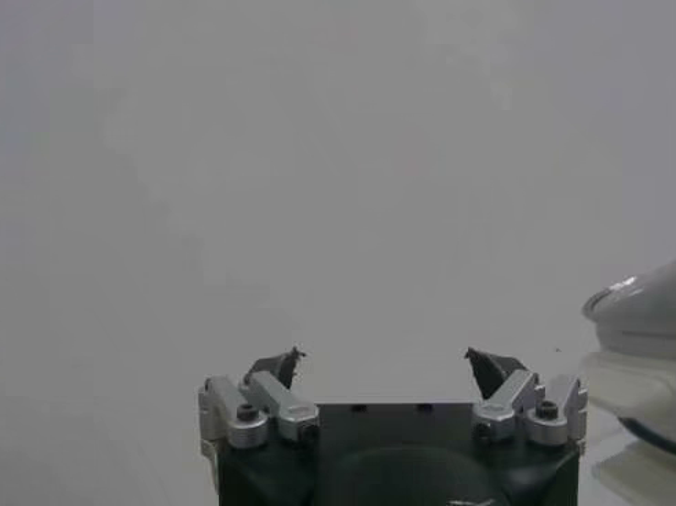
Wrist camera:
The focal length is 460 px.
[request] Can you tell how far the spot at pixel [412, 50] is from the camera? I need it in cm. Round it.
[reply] 61 cm
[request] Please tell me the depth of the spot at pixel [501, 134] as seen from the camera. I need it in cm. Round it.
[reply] 61 cm
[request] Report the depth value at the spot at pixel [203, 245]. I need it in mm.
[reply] 545 mm
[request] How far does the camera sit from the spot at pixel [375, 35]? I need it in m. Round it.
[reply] 0.61 m
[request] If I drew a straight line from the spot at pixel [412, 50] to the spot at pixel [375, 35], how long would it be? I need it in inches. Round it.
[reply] 2 in
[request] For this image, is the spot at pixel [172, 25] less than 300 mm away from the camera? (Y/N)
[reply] N
